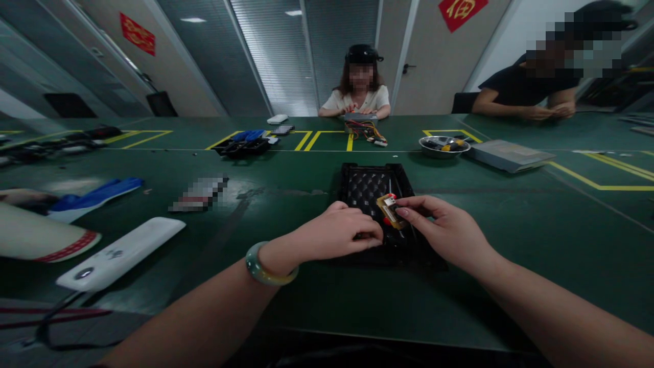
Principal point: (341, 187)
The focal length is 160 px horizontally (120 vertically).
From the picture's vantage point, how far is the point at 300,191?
432 mm

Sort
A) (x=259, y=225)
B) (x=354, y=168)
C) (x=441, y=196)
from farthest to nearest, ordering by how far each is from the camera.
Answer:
(x=354, y=168)
(x=441, y=196)
(x=259, y=225)

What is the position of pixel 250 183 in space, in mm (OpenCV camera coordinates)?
(-274, -16, 479)

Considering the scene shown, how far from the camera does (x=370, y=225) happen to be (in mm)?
232

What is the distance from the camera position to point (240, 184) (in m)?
0.476

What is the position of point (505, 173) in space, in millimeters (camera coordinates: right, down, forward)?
(511, -58, 493)

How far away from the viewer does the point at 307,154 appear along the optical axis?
2.065ft

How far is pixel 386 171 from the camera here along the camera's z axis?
19.03 inches

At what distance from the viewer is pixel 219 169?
52.5 cm

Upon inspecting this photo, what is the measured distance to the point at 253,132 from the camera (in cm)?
68.0

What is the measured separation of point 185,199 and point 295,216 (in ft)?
1.075

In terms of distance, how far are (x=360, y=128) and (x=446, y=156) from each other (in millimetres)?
388

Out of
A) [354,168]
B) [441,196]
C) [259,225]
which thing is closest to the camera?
[259,225]

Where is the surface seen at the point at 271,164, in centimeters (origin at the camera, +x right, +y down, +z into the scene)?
(-25.2, -11.0, 57.3)

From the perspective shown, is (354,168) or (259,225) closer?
(259,225)

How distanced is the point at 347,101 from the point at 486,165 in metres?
1.055

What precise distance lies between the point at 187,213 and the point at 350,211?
0.431m

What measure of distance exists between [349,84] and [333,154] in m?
0.814

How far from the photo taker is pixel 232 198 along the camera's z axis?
1.398ft

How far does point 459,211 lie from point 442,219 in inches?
0.91

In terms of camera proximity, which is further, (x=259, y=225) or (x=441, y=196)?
(x=441, y=196)

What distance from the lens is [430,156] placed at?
0.579 metres
